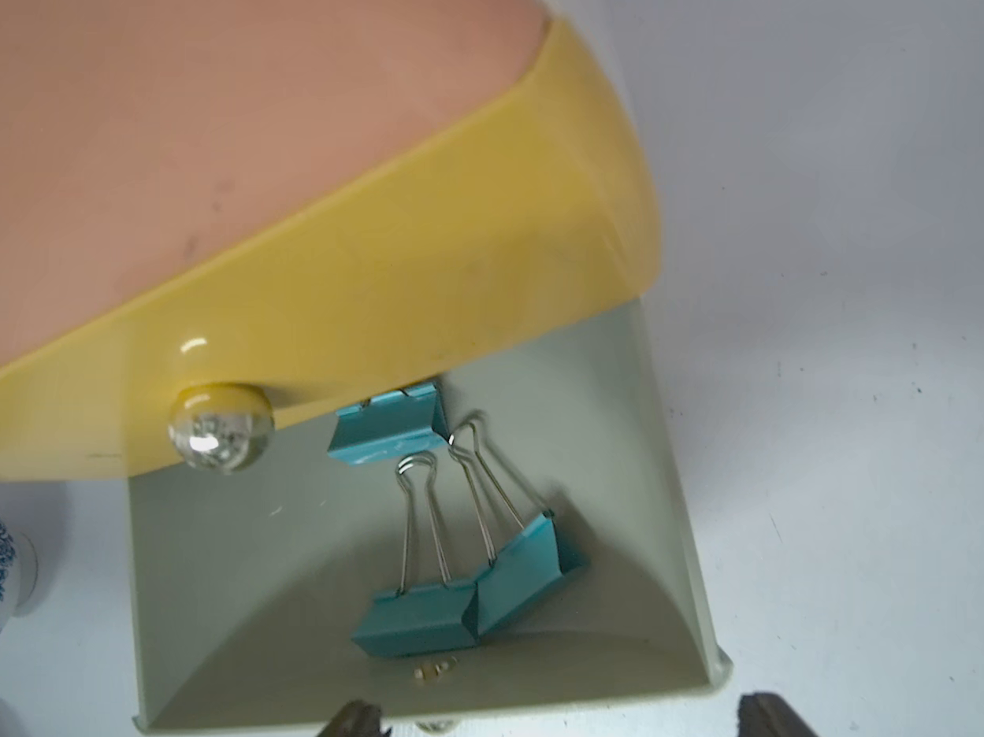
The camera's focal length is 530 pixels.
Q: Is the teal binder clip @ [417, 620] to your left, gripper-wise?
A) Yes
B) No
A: A) Yes
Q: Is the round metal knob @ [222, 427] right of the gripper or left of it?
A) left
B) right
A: A) left
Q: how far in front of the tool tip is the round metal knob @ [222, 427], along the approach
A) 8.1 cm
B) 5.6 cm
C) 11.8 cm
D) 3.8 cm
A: D) 3.8 cm
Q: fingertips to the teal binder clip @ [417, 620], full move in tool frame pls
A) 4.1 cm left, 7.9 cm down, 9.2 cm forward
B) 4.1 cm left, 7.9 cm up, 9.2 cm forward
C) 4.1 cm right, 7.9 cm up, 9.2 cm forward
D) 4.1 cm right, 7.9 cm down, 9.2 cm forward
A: A) 4.1 cm left, 7.9 cm down, 9.2 cm forward
